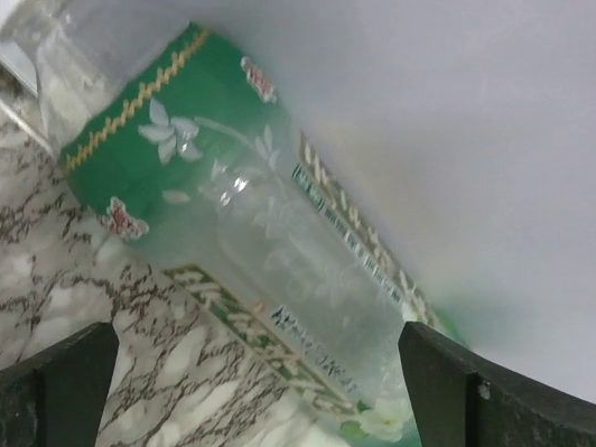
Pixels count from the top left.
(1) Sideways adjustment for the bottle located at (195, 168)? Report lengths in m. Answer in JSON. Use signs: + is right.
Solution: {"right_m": -0.013}
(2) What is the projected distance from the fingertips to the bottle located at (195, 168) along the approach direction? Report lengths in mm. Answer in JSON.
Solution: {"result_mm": 14}
